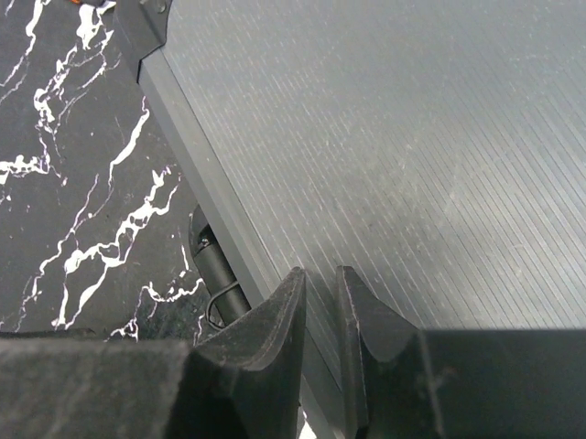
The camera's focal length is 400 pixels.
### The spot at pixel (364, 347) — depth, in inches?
Approx. 2.9 inches.

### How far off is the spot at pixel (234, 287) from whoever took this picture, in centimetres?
Approx. 25.2 centimetres.

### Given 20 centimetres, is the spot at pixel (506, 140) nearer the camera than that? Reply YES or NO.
YES.

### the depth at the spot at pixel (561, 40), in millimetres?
Approx. 134 millimetres.

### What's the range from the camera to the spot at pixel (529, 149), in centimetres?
Approx. 13.3 centimetres.

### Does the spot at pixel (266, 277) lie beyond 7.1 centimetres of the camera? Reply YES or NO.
YES.

